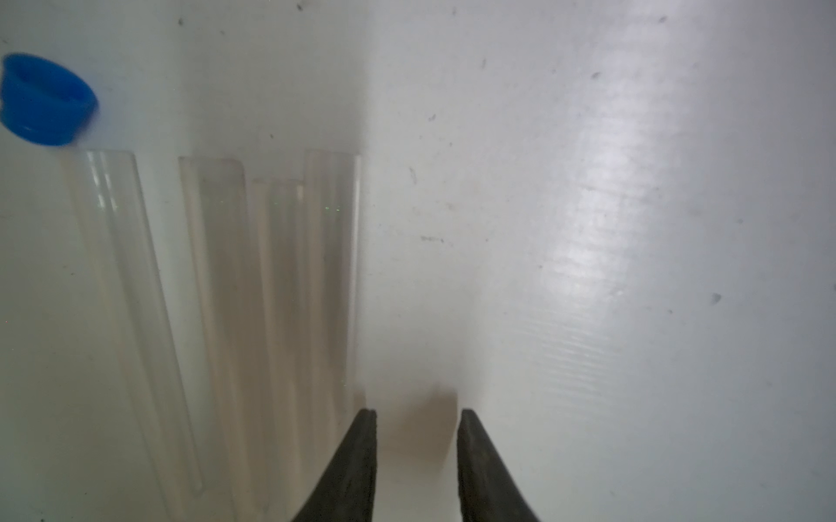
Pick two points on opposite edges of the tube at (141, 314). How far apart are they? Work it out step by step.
Real span ≈ 14.8 cm
Opposite edges: (95, 151), (193, 498)
Span in the image = √((193 - 95)² + (498 - 151)²) = 361 px
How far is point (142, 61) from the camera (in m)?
0.085
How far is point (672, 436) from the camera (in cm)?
9.6
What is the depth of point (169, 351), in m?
0.116
